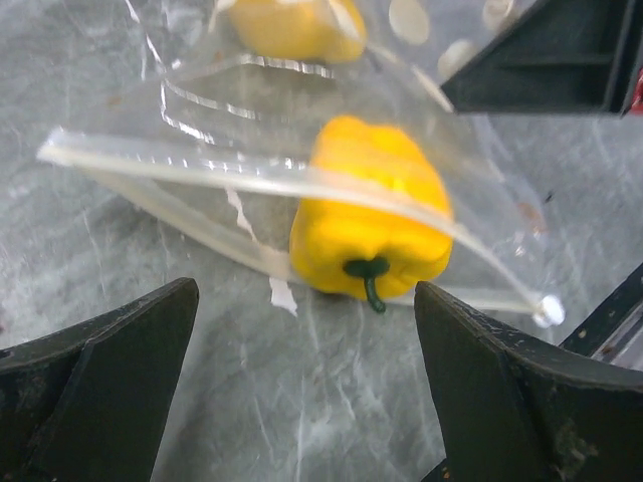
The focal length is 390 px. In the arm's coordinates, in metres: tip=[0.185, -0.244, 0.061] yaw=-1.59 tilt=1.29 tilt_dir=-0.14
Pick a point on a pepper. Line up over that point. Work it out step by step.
Pepper: at (371, 217)
Spot straight below the gripper: (284, 319)
Offset right in the image ≈ 0.012 m
Offset up in the image ≈ 0.027 m
Image right, in the arm's axes = (cos(yaw), sin(yaw)) = (cos(-1.59), sin(-1.59)) = (-0.019, -1.000)
Image up, in the arm's axes = (-sin(yaw), cos(yaw)) = (1.000, -0.019)
Move = offset right × image right + offset up × image up = 0.012 × (-0.019, -1.000) + 0.027 × (1.000, -0.019) = (0.027, -0.013) m
New position = tip + move = (0.185, -0.244) + (0.027, -0.013) = (0.212, -0.257) m
Length of the move = √(0.027² + (-0.013)²) = 0.030 m
Already lined up (within 0.02 m)? 0.030 ≥ 0.02, so no
